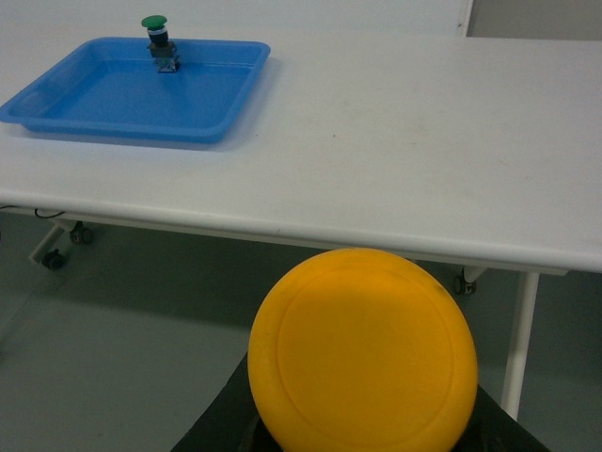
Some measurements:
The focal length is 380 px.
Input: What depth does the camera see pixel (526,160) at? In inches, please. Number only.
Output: 17.5
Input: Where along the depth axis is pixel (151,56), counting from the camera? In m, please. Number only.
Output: 0.590
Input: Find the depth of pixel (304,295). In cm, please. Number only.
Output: 6.8
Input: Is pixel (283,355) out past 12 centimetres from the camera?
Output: no
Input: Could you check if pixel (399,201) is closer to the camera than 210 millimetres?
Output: no
